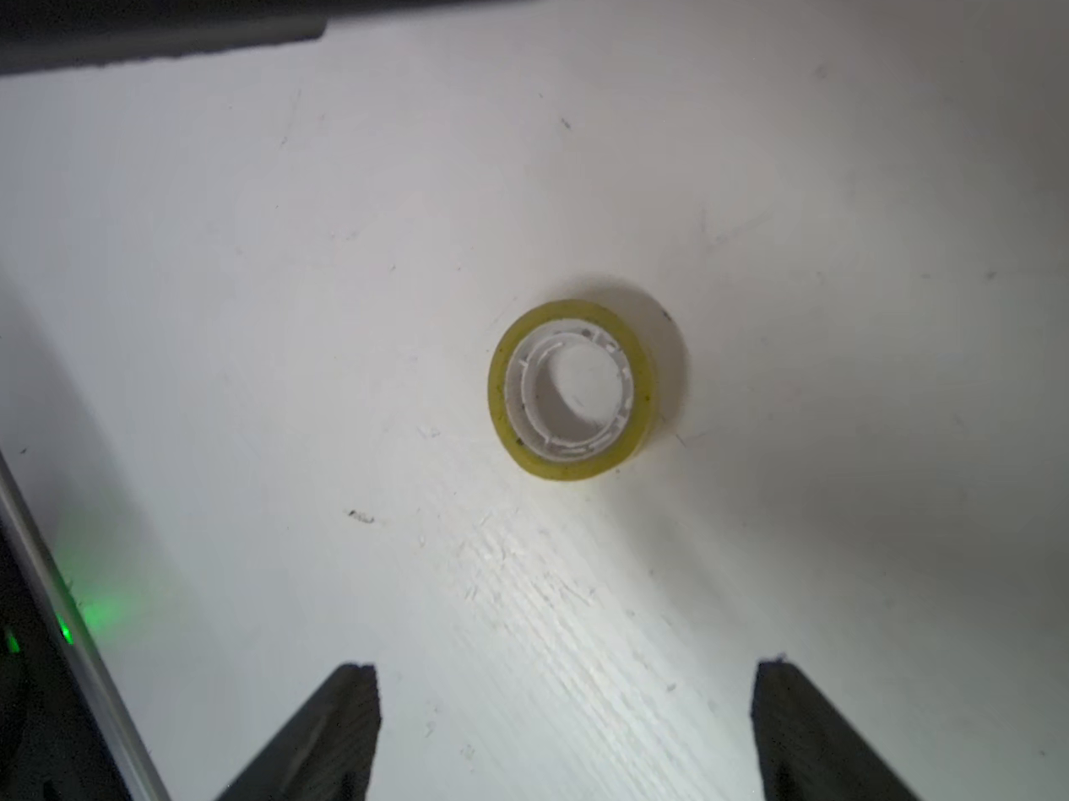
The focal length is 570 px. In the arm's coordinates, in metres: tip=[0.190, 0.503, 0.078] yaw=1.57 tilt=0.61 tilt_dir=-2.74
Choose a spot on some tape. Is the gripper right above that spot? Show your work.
Tape: at (572, 385)
Going straight down, the gripper lands at: (618, 593)
Gap right in the image ≈ -0.013 m
Gap up in the image ≈ 0.052 m
Image right, in the arm's axes = (cos(yaw), sin(yaw)) = (cos(1.57), sin(1.57)) = (0.001, 1.000)
Image up, in the arm's axes = (-sin(yaw), cos(yaw)) = (-1.000, 0.001)
Move = gap right * image right + gap up * image up = -0.013 * (0.001, 1.000) + 0.052 * (-1.000, 0.001) = (-0.052, -0.013) m
Target = tip + move = (0.190, 0.503) + (-0.052, -0.013) = (0.138, 0.490) m
Distance to move = sqrt((-0.052)^2 + (-0.013)^2) = 0.054 m
Lined up (within 0.02 m)? 0.054 >= 0.02, so no
